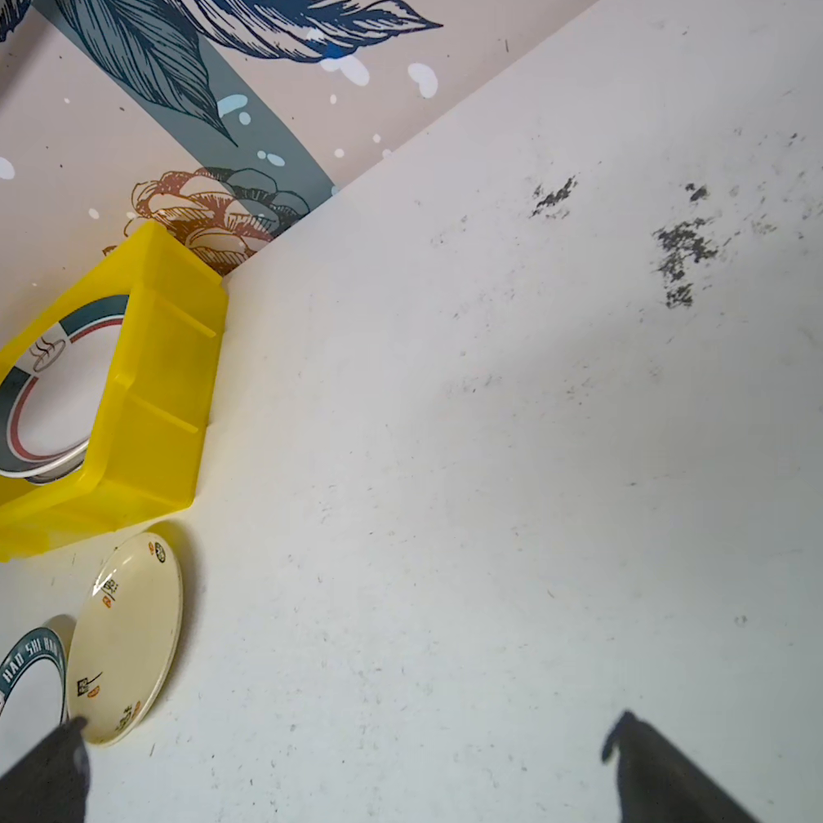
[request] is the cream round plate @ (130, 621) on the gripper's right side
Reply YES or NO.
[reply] NO
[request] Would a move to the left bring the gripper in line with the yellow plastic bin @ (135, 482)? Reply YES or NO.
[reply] YES
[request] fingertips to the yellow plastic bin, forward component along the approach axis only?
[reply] approx. 0.304 metres
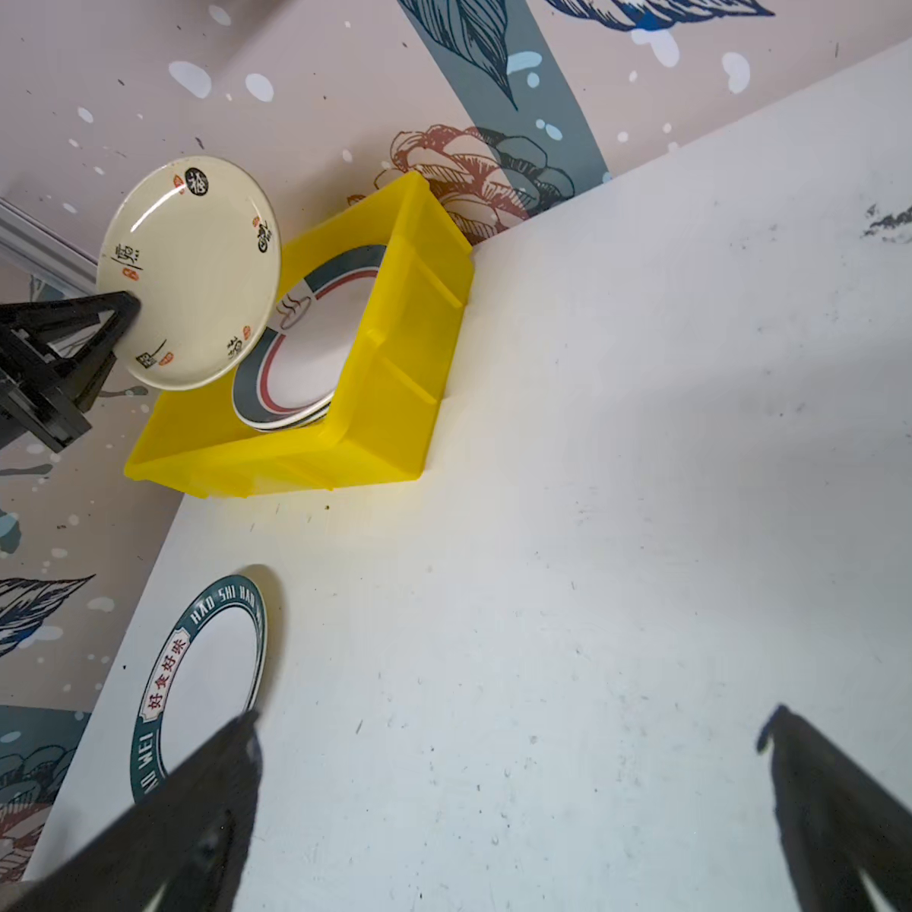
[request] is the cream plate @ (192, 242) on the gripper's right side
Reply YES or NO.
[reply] NO
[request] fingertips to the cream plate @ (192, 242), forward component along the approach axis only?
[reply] approx. 0.330 metres
